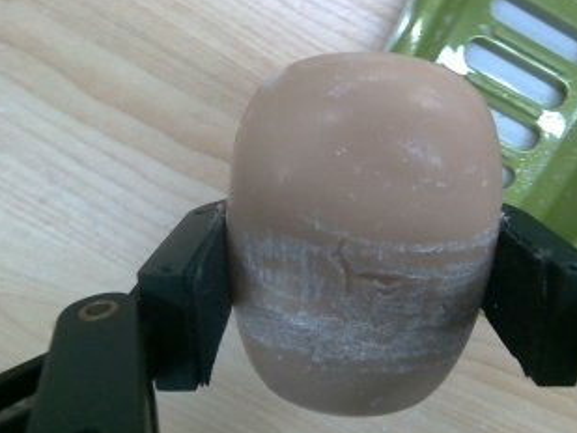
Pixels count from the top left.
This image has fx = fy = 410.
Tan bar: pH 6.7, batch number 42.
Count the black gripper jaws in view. There are two black gripper jaws in view.
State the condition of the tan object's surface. Cracked and scuffed, with whitish marks
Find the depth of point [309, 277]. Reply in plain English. 0.075 m from the camera.
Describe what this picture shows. A black gripper holds a rounded tan object with whitish scuffs and a small crack above a light wood-grain surface, with a slotted green item at the upper right.
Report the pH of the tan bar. The pH of the tan bar is 6.7.
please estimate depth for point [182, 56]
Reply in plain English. Depth: 0.162 m.
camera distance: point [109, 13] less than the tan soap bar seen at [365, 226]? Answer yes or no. no
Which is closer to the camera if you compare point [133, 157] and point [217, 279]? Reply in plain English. Point [217, 279].
